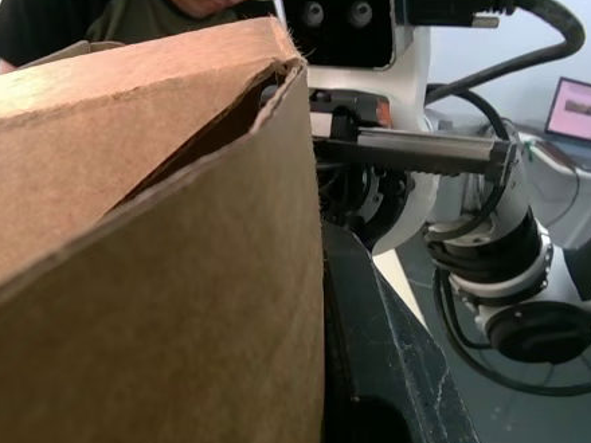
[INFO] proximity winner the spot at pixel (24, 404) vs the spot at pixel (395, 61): the spot at pixel (24, 404)
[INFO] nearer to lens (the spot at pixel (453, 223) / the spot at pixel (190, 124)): the spot at pixel (190, 124)
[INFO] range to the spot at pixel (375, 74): 0.18 metres
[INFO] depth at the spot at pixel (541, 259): 0.34 metres
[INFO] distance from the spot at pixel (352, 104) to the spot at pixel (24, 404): 0.15 metres
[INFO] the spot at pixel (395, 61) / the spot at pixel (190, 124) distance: 0.13 metres
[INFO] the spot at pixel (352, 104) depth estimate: 0.18 metres
